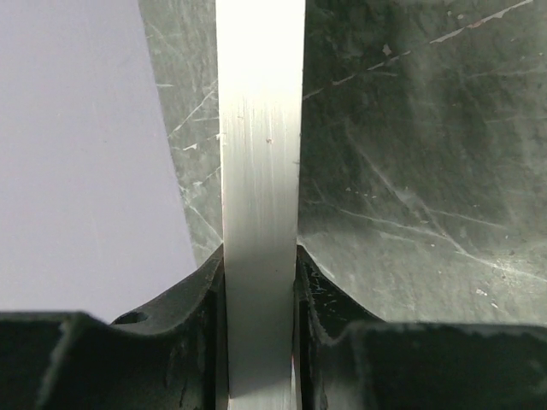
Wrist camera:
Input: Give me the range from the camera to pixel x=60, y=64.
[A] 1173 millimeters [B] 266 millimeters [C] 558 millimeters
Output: [C]
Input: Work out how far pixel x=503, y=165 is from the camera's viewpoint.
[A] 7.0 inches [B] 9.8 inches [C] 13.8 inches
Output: [B]
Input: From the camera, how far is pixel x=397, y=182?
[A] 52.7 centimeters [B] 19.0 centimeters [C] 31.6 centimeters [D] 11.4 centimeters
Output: [C]
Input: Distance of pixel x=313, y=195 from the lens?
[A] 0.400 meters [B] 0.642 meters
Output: [A]
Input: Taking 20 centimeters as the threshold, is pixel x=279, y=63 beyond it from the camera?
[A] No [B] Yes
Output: [A]
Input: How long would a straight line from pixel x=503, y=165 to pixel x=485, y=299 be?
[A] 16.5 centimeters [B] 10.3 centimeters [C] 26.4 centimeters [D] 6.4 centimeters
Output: [B]
